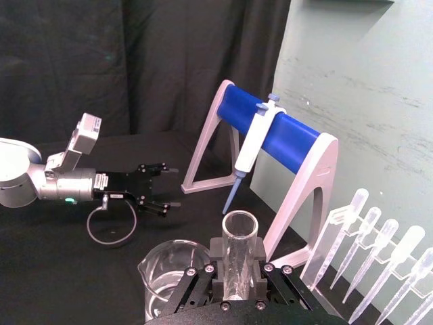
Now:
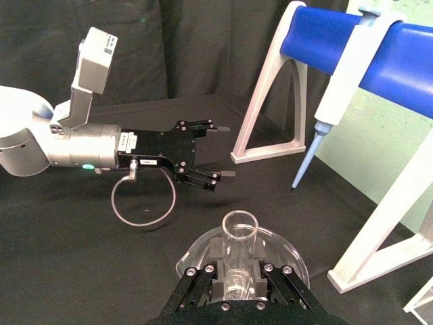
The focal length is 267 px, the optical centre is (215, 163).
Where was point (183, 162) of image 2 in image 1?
[143, 196]
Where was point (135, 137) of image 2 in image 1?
[107, 177]
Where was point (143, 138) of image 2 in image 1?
[113, 178]
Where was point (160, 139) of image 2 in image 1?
[126, 178]
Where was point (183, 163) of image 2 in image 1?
[143, 197]
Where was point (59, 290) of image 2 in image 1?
[44, 295]
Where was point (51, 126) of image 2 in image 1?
[45, 172]
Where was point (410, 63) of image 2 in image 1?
[285, 139]
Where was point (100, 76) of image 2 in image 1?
[90, 144]
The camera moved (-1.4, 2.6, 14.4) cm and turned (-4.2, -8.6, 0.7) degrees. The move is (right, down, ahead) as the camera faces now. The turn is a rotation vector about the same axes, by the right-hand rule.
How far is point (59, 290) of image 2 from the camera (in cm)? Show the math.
Match in image 1: (44, 295)
Lens distortion: small
With the camera's turn undone = (44, 295) rotated by (4.2, 8.6, -0.7) degrees = (101, 264)
Disparity in x = 101 - 59 = 42 px
Pixels from centre = 101 - 215 = -114 px
Depth = (focal length · move right - pixels from centre · move ahead) / disparity = (267 · (-1.4) - (-114) · 14.4) / 42 = (-373.8 - (-1641.6)) / 42 = 1267.8 / 42 = 30.2 cm
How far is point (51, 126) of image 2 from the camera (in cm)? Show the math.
Match in image 1: (45, 172)
Lens distortion: small
With the camera's turn undone = (45, 172) rotated by (4.2, 8.6, -0.7) degrees = (97, 154)
Disparity in x = 97 - 51 = 46 px
Pixels from centre = 97 - 215 = -118 px
Depth = (focal length · move right - pixels from centre · move ahead) / disparity = (267 · (-1.4) - (-118) · 14.4) / 46 = (-373.8 - (-1699.2)) / 46 = 1325.4 / 46 = 28.8 cm
